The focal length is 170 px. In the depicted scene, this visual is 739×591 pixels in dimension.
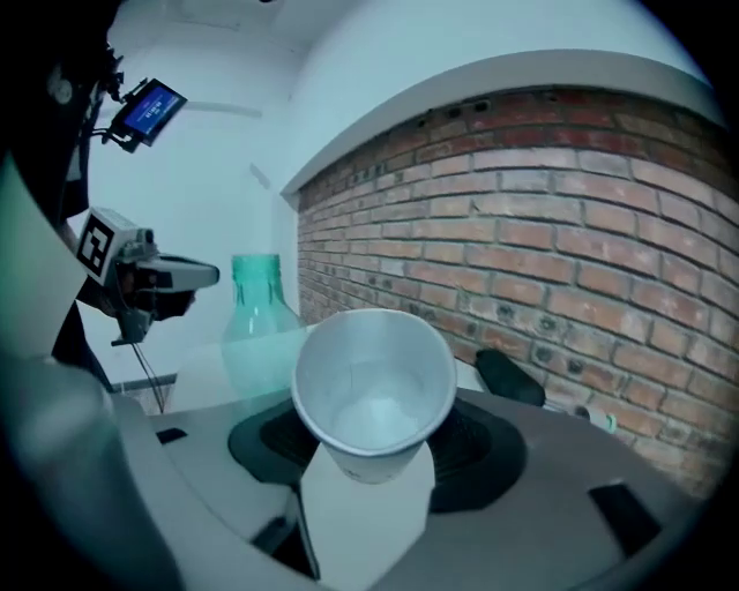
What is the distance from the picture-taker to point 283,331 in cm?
18.0

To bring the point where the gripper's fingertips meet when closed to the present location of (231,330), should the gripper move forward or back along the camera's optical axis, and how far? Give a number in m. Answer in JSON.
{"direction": "forward", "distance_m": 0.068}

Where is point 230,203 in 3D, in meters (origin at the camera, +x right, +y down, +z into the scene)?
(-1.027, -0.680, 0.952)

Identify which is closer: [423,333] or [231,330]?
[423,333]

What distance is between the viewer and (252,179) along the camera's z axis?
0.987m

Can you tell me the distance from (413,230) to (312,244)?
740 mm

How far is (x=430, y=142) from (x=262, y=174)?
1248mm

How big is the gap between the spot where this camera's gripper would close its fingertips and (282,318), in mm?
132

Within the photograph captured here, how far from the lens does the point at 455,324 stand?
42.2cm

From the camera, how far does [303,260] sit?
3.808 feet

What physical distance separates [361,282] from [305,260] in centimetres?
63.3

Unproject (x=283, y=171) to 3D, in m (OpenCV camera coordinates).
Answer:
(-0.609, -0.860, 0.949)

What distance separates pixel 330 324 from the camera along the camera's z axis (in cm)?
9.0

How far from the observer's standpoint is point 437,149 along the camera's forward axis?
38.2 centimetres

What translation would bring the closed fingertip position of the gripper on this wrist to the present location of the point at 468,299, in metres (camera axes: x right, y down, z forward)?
(0.235, -0.050, 0.285)

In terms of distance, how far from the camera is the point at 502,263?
0.324m

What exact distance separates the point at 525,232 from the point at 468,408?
39.7 centimetres

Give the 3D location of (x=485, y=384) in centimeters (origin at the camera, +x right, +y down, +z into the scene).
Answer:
(24.3, 18.9, 31.9)

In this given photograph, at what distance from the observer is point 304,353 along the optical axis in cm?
7.1

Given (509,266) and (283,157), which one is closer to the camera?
(509,266)

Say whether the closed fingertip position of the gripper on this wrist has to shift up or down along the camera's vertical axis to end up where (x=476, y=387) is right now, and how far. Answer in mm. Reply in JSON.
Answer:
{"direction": "down", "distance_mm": 135}

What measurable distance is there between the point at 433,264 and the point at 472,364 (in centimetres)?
27.7

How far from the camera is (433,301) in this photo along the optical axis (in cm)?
46.3

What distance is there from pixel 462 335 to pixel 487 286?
0.447 feet

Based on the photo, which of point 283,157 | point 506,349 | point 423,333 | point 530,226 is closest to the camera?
point 423,333

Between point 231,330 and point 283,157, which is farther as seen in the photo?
point 283,157

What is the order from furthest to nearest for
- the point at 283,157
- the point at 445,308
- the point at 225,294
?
the point at 225,294
the point at 283,157
the point at 445,308
